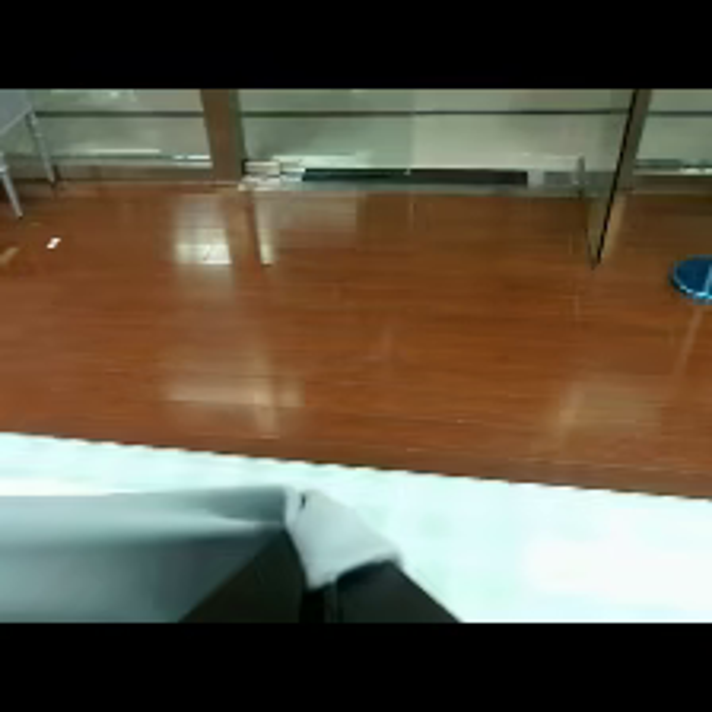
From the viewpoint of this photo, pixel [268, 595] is 14 cm away.
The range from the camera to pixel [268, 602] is 14 cm.
